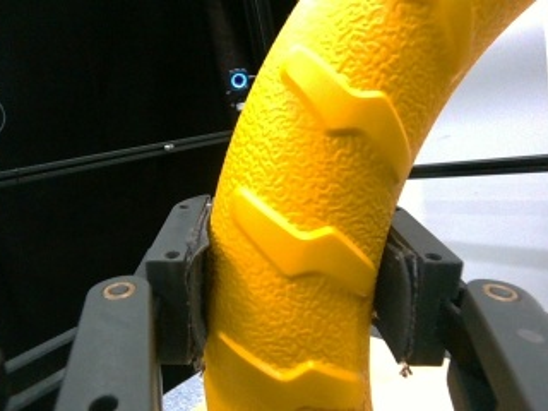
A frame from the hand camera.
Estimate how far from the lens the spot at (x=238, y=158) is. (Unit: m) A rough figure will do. 0.08 meters
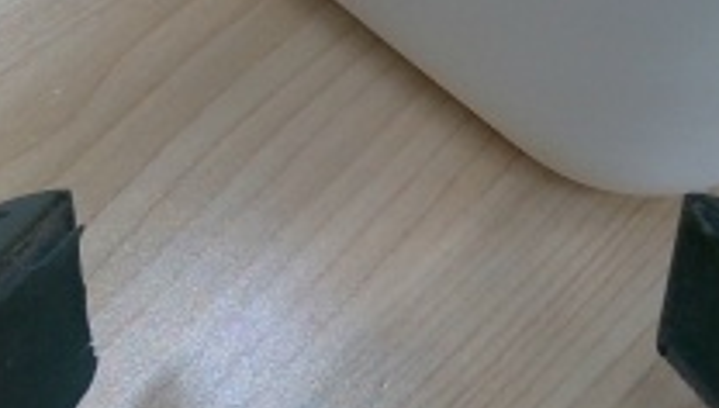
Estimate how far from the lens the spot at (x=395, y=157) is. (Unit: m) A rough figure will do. 0.15 meters
